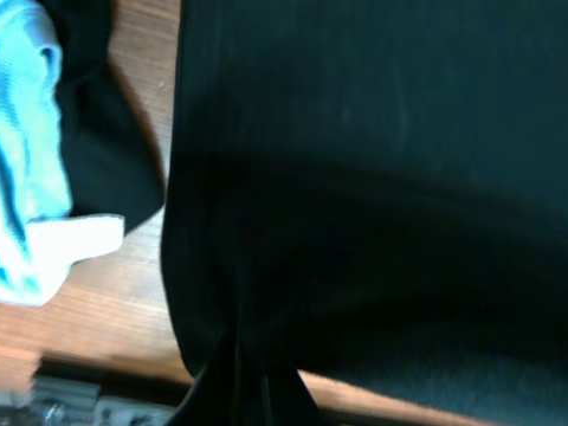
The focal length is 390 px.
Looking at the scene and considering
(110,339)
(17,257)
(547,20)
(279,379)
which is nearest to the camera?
(279,379)

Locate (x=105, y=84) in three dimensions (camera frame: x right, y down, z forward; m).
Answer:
(-0.083, -0.060, 0.173)

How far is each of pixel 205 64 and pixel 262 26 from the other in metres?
0.031

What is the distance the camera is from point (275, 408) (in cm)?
5.9

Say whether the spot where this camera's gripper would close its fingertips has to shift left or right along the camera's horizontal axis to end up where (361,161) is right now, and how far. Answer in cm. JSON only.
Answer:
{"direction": "right", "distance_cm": 4.8}

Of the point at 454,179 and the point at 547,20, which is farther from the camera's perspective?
the point at 454,179

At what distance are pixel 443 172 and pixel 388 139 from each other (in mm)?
35

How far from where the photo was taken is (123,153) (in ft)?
0.622

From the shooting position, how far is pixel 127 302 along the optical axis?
0.263 meters

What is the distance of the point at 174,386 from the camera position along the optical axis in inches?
12.53

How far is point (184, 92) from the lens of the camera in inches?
7.19

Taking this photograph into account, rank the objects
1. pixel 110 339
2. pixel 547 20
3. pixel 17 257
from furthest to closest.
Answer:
pixel 110 339 > pixel 17 257 > pixel 547 20

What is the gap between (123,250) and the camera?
238 mm

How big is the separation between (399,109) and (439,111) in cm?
2.0

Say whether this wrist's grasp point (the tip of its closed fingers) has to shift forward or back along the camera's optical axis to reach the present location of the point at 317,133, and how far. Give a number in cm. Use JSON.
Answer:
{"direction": "forward", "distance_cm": 9.8}

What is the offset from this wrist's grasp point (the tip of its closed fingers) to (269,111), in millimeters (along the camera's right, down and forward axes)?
(1, -83, 94)

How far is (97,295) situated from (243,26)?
201mm

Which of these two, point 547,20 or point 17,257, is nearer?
point 547,20

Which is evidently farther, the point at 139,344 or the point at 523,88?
the point at 139,344

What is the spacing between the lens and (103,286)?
25.5 cm

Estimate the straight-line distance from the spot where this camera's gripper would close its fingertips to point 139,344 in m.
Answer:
0.230

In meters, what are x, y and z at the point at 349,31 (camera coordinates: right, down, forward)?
(0.029, -0.080, 0.172)

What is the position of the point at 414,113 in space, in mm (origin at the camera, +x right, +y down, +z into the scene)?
(63, -48, 191)

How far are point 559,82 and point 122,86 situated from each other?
0.207 m

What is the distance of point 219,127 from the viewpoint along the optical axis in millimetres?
191

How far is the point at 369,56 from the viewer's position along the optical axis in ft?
0.585
